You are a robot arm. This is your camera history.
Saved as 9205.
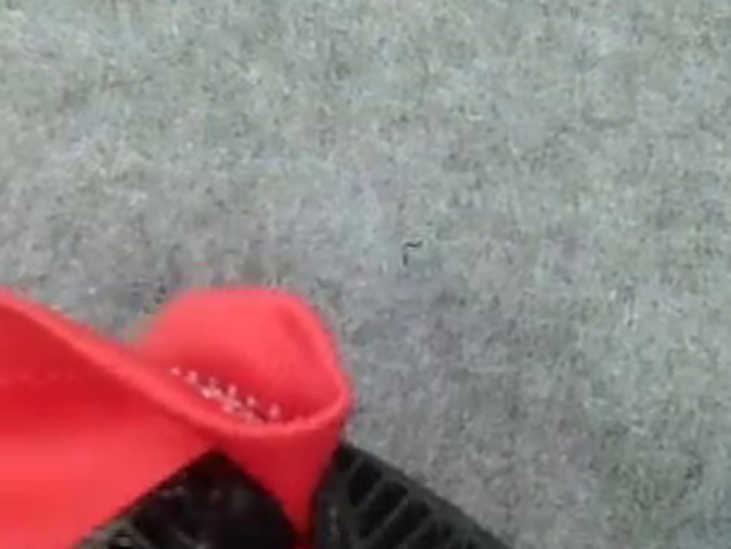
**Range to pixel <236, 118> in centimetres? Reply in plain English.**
The camera is separated from pixel <236, 118> by 17.9 cm.

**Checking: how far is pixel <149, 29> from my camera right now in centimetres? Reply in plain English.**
In this image, the depth of pixel <149, 29> is roughly 18.3 cm.

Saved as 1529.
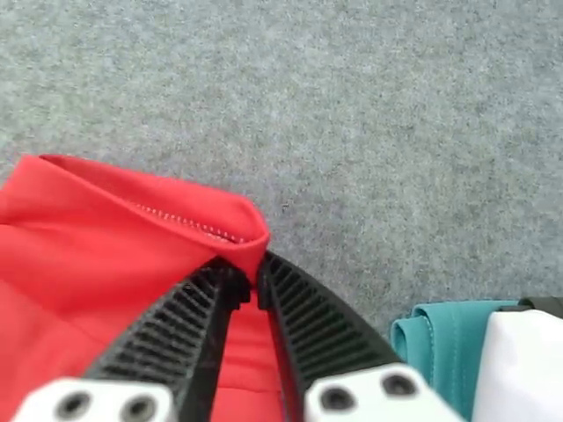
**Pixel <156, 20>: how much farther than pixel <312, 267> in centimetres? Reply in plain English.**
With pixel <312, 267> set to zero depth, pixel <156, 20> sits at 3.2 cm.

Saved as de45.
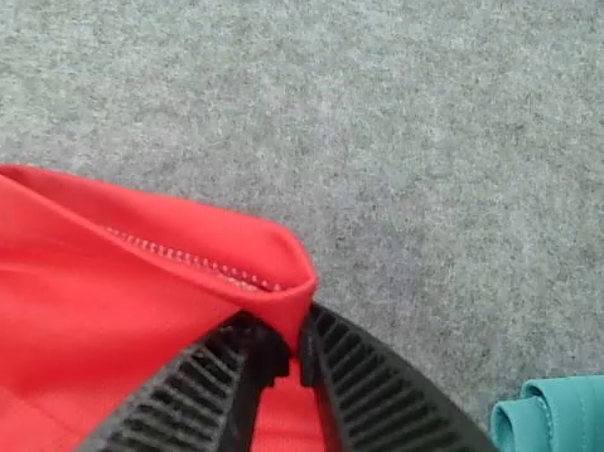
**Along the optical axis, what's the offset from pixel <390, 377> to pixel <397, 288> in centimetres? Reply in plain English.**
Depth-wise, pixel <397, 288> exceeds pixel <390, 377> by 7.0 cm.

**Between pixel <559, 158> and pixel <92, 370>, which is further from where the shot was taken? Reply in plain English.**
Ranking pixel <92, 370> and pixel <559, 158> by depth, the farther comes out as pixel <559, 158>.

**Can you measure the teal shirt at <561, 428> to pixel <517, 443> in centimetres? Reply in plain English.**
The distance of the teal shirt at <561, 428> from pixel <517, 443> is about 1.2 cm.

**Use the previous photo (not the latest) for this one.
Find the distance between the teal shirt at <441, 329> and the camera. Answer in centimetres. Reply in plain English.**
From the lens, the teal shirt at <441, 329> is about 15.6 cm away.

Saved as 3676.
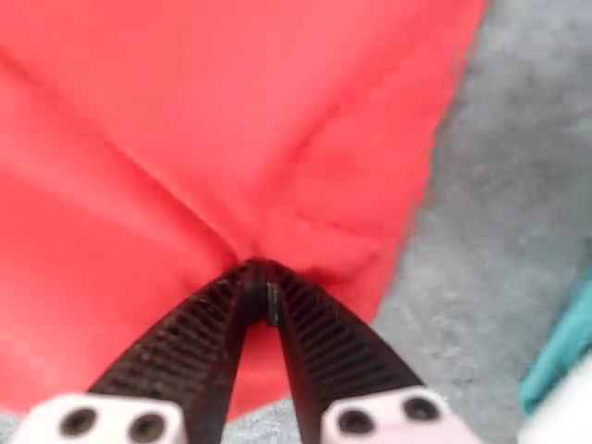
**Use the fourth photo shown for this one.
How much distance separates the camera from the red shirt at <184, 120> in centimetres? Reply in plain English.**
From the look of it, the red shirt at <184, 120> is 10.3 cm from the camera.

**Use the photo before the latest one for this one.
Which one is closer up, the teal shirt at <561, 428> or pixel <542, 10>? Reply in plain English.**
Measured from the camera, the closer of the teal shirt at <561, 428> and pixel <542, 10> is the teal shirt at <561, 428>.

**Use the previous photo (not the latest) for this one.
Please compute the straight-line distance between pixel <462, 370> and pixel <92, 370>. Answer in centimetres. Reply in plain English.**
The distance from pixel <462, 370> to pixel <92, 370> is 10.4 cm.

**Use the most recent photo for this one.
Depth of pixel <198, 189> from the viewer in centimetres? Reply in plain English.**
From where the picture was taken, pixel <198, 189> is about 11.5 cm away.

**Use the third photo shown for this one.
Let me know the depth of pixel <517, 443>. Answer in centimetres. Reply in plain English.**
The depth of pixel <517, 443> is 15.2 cm.

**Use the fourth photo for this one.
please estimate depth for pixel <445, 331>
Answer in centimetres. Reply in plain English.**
The depth of pixel <445, 331> is 14.5 cm.

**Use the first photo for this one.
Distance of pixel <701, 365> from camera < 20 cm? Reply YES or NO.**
YES

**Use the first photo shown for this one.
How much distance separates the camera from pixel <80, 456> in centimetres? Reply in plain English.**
The camera sees pixel <80, 456> at a depth of 14.4 cm.

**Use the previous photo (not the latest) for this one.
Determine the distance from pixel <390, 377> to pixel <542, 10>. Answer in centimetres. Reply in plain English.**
The 3D distance between pixel <390, 377> and pixel <542, 10> comes to 17.0 cm.

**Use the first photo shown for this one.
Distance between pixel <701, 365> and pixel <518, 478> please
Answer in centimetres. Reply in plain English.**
Measured point to point, pixel <701, 365> and pixel <518, 478> are 3.5 cm apart.

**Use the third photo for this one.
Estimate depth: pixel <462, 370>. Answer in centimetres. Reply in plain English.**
Pixel <462, 370> is at a depth of 16.9 cm.

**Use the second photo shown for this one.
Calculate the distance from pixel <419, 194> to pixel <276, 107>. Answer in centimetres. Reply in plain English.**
Pixel <276, 107> lies at a distance from pixel <419, 194> of about 8.0 cm.

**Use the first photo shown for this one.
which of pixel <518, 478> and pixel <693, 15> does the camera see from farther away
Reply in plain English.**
Of pixel <518, 478> and pixel <693, 15>, the one farther from the camera is pixel <693, 15>.

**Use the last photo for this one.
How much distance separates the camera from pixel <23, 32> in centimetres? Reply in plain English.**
The distance from the camera to pixel <23, 32> is 9.3 cm.

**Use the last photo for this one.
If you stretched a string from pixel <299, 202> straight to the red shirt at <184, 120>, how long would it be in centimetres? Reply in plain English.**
Taking depth into account, pixel <299, 202> and the red shirt at <184, 120> are 3.6 cm apart.

